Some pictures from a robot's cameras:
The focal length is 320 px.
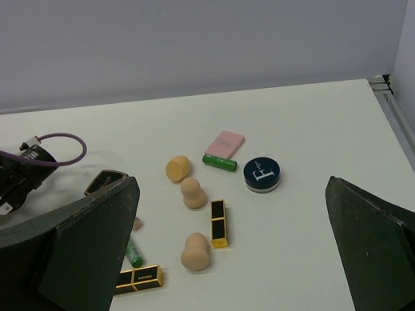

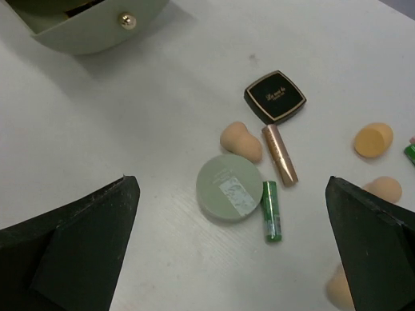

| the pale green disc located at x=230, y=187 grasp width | 7cm |
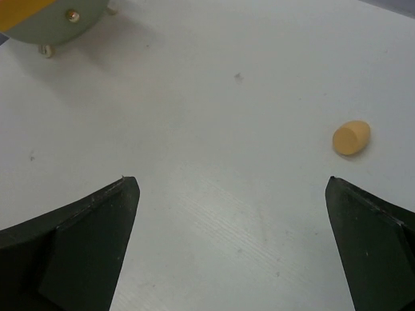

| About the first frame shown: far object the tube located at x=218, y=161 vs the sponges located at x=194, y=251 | the tube |
